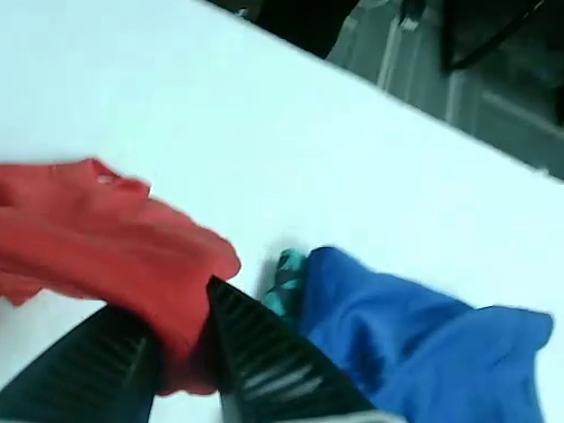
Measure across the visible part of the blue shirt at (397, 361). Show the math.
Actual size ≈ 15.0 cm
Edges: (301, 331), (539, 405)
Size in the image = √((539 - 301)² + (405 - 331)²) = 249 px
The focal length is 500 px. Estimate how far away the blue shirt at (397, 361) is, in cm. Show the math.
Distance = focal length · actual size / size in the image = 500 · 15.0 / 249 = 30.1 cm
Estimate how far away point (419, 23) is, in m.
1.57
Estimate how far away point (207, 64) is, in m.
0.39
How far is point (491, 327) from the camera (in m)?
0.29
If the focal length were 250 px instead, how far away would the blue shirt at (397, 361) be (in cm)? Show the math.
Distance = focal length · actual size / size in the image = 250 · 15.0 / 249 = 15.1 cm
